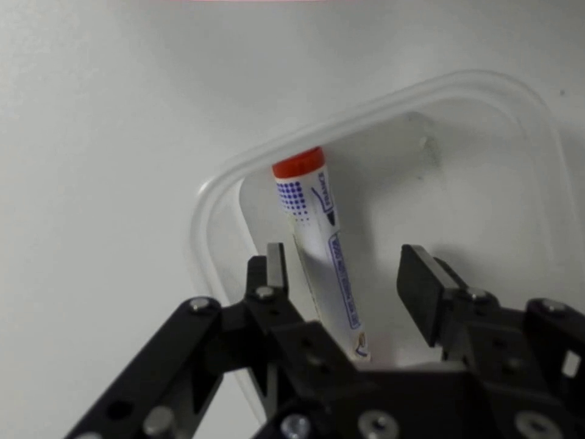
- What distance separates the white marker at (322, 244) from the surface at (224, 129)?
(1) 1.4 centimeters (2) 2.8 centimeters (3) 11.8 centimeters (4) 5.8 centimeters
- (4) 5.8 centimeters
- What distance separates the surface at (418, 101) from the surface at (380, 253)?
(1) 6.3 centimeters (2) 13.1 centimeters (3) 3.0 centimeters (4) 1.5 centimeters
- (1) 6.3 centimeters
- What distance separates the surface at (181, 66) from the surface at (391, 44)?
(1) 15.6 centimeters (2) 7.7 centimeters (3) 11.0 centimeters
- (2) 7.7 centimeters
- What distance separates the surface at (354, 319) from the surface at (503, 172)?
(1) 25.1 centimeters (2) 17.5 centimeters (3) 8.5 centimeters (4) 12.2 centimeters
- (3) 8.5 centimeters
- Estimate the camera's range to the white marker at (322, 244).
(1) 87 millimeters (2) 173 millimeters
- (2) 173 millimeters
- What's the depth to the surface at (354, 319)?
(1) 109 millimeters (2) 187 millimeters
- (2) 187 millimeters
